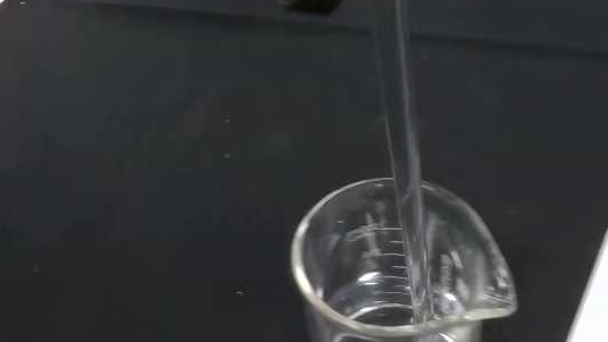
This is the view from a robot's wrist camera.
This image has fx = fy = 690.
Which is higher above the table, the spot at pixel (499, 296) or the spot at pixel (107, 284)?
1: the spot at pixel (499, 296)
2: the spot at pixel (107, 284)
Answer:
1: the spot at pixel (499, 296)
